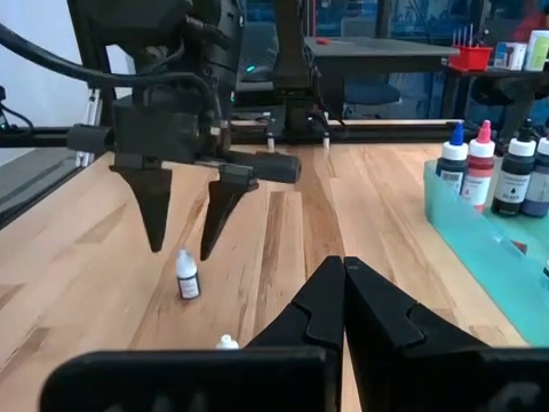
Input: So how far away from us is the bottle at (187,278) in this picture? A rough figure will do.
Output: The depth of the bottle at (187,278) is 13 inches.
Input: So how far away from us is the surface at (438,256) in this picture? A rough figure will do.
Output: The depth of the surface at (438,256) is 15 inches.
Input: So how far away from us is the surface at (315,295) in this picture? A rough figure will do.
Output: The depth of the surface at (315,295) is 3 inches.
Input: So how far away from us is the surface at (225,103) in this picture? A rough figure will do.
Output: The depth of the surface at (225,103) is 12 inches.
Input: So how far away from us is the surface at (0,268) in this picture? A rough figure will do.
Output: The depth of the surface at (0,268) is 16 inches.
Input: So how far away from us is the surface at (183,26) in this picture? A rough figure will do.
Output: The depth of the surface at (183,26) is 10 inches.
